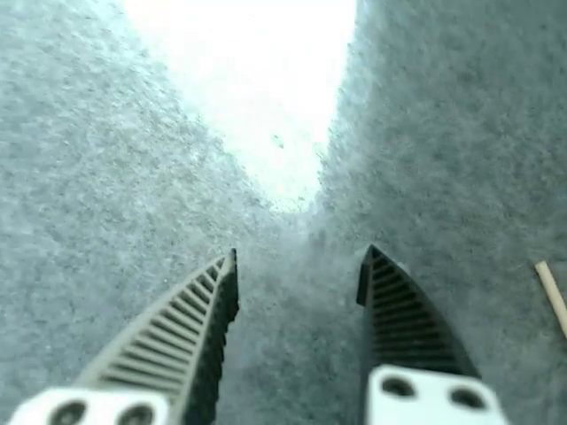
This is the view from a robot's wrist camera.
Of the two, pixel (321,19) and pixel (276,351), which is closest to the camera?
pixel (276,351)
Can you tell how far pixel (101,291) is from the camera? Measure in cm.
16.8 cm
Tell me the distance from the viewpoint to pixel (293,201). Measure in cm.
18.4 cm
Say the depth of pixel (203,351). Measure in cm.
9.1 cm
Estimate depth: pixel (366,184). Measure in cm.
19.0 cm
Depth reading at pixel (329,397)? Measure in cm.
17.2 cm
